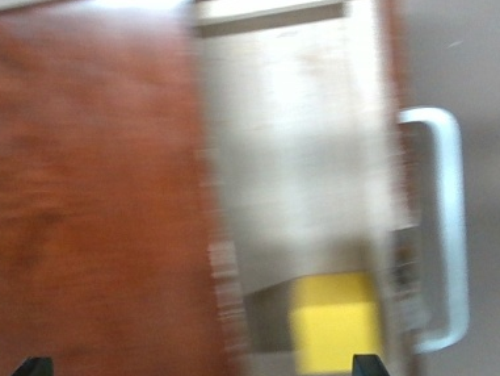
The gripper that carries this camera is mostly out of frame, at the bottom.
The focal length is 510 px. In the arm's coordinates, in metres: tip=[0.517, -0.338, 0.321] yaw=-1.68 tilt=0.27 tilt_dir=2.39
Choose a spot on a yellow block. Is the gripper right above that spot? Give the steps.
Yellow block: at (336, 321)
Where the gripper would land: (265, 192)
Offset right in the image ≈ 0.048 m
Offset up in the image ≈ -0.059 m
Image right, in the arm's axes = (cos(yaw), sin(yaw)) = (cos(-1.68), sin(-1.68)) = (-0.109, -0.994)
Image up, in the arm's axes = (-sin(yaw), cos(yaw)) = (0.994, -0.109)
Move = offset right × image right + offset up × image up = 0.048 × (-0.109, -0.994) + (-0.059) × (0.994, -0.109) = (-0.064, -0.041) m
Target = tip + move = (0.517, -0.338) + (-0.064, -0.041) = (0.453, -0.379) m
Distance to move = √((-0.064)² + (-0.041)²) = 0.076 m
Lined up (within 0.02 m)? 0.076 ≥ 0.02, so no
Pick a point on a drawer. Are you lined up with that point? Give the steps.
Drawer: at (298, 163)
Where the gripper would land: (265, 192)
Offset right in the image ≈ 0.021 m
Offset up in the image ≈ 0.020 m
Image right, in the arm's axes = (cos(yaw), sin(yaw)) = (cos(-1.68), sin(-1.68)) = (-0.109, -0.994)
Image up, in the arm's axes = (-sin(yaw), cos(yaw)) = (0.994, -0.109)
Move = offset right × image right + offset up × image up = 0.021 × (-0.109, -0.994) + 0.020 × (0.994, -0.109) = (0.018, -0.023) m
Target = tip + move = (0.517, -0.338) + (0.018, -0.023) = (0.535, -0.361) m
Distance to move = √(0.018² + (-0.023)²) = 0.029 m
Lined up (within 0.02 m)? 0.029 ≥ 0.02, so no
